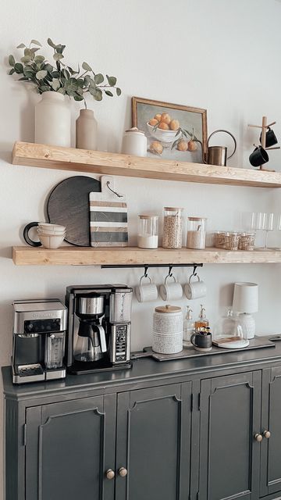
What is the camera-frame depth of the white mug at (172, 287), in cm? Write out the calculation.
Edge pixels: (171, 273), (171, 301)
Actual size across the line of sight ~ 15.0 cm
Size in the image = 301 - 273 = 28 px
Focal length ~ 410 px
Depth = focal length * actual size / size in the image = 410 * 15.0 / 28 = 219.6 cm
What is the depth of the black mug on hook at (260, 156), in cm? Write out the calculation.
Edge pixels: (258, 145), (258, 167)
Actual size across the line of sight ~ 12.5 cm
Size in the image = 167 - 145 = 22 px
Depth = focal length * actual size / size in the image = 410 * 12.5 / 22 = 233.0 cm
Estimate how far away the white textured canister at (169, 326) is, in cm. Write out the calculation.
Edge pixels: (168, 304), (167, 354)
Actual size across the line of sight ~ 25.8 cm
Size in the image = sqrt((168 - 167)**2 + (354 - 304)**2) = 50 px
Depth = focal length * actual size / size in the image = 410 * 25.8 / 50 = 211.6 cm
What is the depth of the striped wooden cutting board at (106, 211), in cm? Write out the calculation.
Edge pixels: (107, 176), (109, 247)
Actual size across the line of sight ~ 36.6 cm
Size in the image = sqrt((109 - 107)**2 + (247 - 176)**2) = 71 px
Depth = focal length * actual size / size in the image = 410 * 36.6 / 71 = 211.4 cm
